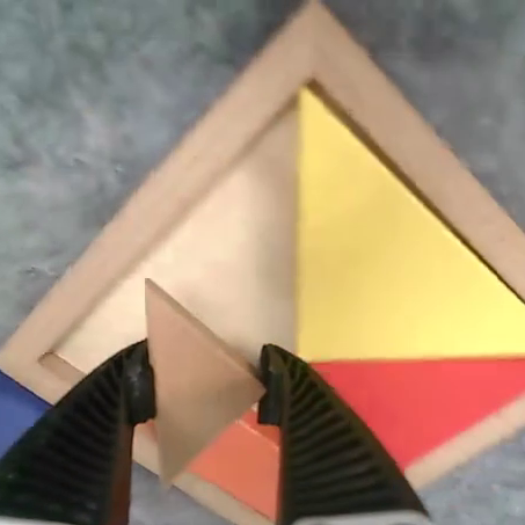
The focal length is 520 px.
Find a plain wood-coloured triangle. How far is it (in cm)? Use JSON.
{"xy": [190, 395], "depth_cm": 12.3}
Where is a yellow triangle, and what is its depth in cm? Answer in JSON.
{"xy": [393, 256], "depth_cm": 13.3}
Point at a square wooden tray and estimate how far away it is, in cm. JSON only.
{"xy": [186, 174], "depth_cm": 12.3}
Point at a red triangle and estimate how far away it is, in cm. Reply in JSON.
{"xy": [428, 400], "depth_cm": 15.7}
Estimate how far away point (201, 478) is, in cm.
17.3
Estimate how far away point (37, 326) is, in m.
0.14
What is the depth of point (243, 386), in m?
0.12
